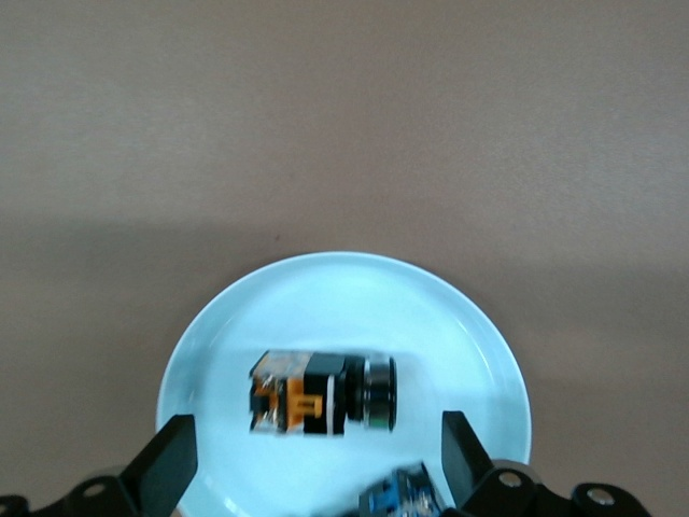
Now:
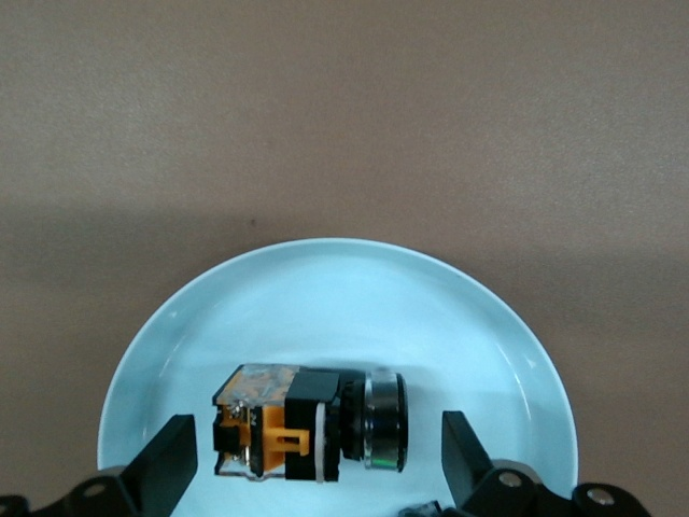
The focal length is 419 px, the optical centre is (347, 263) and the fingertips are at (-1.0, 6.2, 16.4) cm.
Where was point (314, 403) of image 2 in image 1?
[326, 375]
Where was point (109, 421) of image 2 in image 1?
[166, 392]
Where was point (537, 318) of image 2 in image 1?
[501, 314]
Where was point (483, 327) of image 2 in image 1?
[458, 322]
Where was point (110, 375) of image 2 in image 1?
[166, 358]
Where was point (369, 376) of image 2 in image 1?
[368, 358]
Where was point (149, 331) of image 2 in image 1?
[197, 323]
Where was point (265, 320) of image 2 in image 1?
[286, 315]
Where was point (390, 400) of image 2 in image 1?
[383, 377]
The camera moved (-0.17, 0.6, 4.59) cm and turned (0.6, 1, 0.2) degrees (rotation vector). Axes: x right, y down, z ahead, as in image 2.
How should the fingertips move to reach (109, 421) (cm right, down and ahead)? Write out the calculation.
Match in image 1: (166, 392)
Lens distortion: small
With the camera's turn undone = (166, 392) rotated by (-0.6, -1, -0.2) degrees = (157, 398)
Shift in x = 157 − 109 = 48 px
Pixels from centre = 157 − 347 = -190 px
Depth = (focal length × move right − pixels from centre × move ahead) / shift = (419 × (-0.17) − (-190) × 4.59) / 48 = (-71.23 − (-872.1)) / 48 = 800.87 / 48 = 16.7 cm
Right of the camera ≈ -9.6 cm
Down from the camera ≈ 6.4 cm
Offset = (right, down, depth) − fingertips = (-9.6, 6.4, 16.7) − (-1.0, 6.2, 16.4) = (-8.6, 0.2, 0.3) cm
Would the fingertips close on that exact spot? no
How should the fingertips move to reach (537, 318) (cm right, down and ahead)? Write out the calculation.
Match in image 1: (501, 314)
Lens distortion: small
With the camera's turn undone = (501, 314) rotated by (-0.6, -1, -0.2) degrees = (493, 318)
Shift in x = 493 − 537 = -44 px
Pixels from centre = 493 − 347 = 146 px
Depth = (focal length × move right − pixels from centre × move ahead) / shift = (419 × (-0.17) − 146 × 4.59) / (-44) = (-71.23 − 670.14) / (-44) = -741.37 / (-44) = 16.8 cm
Right of the camera = (x − centre x) × depth / focal length = (537 − 347) × 16.8 / 419 = 7.6 cm
Down from the camera = (y − centre y) × depth / focal length = (318 − 263) × 16.8 / 419 = 2.2 cm
Offset = (right, down, depth) − fingertips = (7.6, 2.2, 16.8) − (-1.0, 6.2, 16.4) = (8.6, -4.0, 0.4) cm
Would the fingertips close on that exact spot? no
